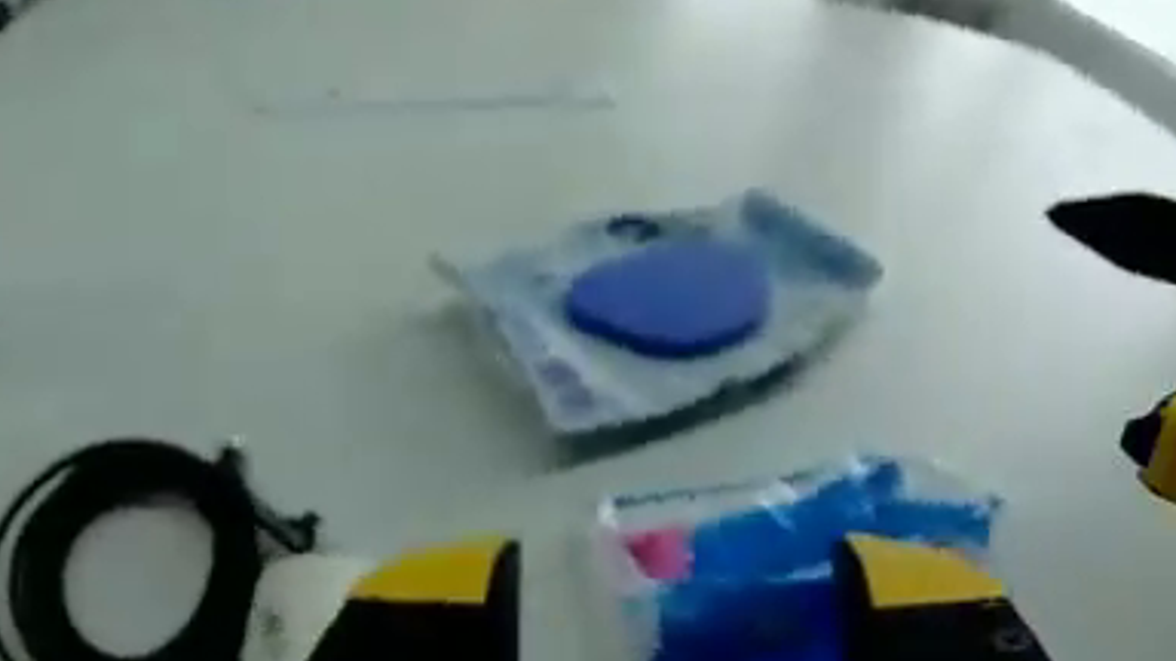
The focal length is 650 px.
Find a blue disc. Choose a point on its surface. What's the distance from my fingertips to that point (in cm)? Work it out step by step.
Where the fingertips would meet: at (661, 519), depth ~ 12.4 cm
Blue disc: at (678, 298), depth ~ 31.0 cm
Ahead = object depth - fingertip depth = 31.0 - 12.4 = 18.6 cm
Right of the fingertips ~ 0.5 cm
Down from the fingertips ~ -3.6 cm
Total distance = sqrt(ahead**2 + right**2 + down**2) = sqrt(18.6**2 + 0.5**2 + (-3.6)**2) = 19.0 cm
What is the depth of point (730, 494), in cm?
23.7
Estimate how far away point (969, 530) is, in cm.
20.1
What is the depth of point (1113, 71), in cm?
186.2
